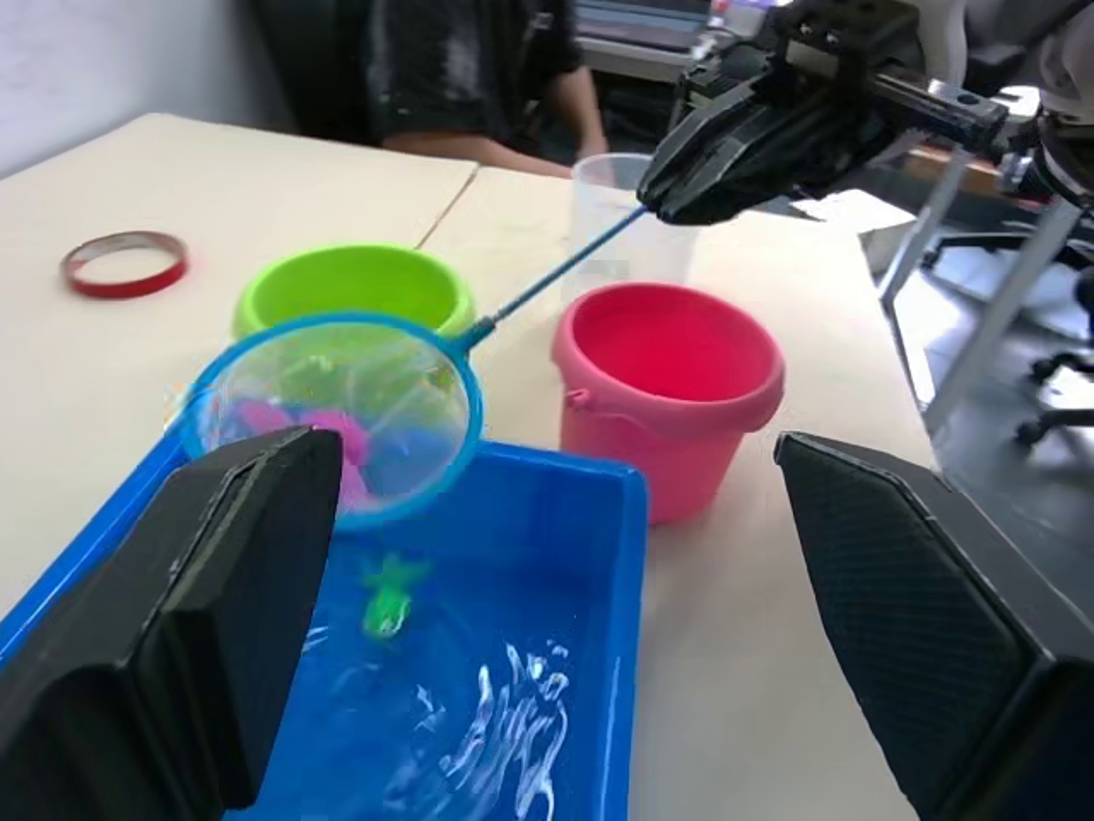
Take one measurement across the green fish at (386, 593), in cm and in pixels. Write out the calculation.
Physical span ≈ 3.2 cm
Edges: (367, 634), (401, 563)
Span in the image = sqrt((401 - 367)^2 + (634 - 563)^2) = 79 px
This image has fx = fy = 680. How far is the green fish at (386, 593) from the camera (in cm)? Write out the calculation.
Depth = focal length * physical span / span in the image = 680 * 3.2 / 79 = 27.5 cm
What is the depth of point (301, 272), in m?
0.368
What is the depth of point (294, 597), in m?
0.077
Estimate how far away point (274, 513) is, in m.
0.071
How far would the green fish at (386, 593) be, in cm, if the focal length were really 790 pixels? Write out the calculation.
Depth = focal length * physical span / span in the image = 790 * 3.2 / 79 = 32.0 cm
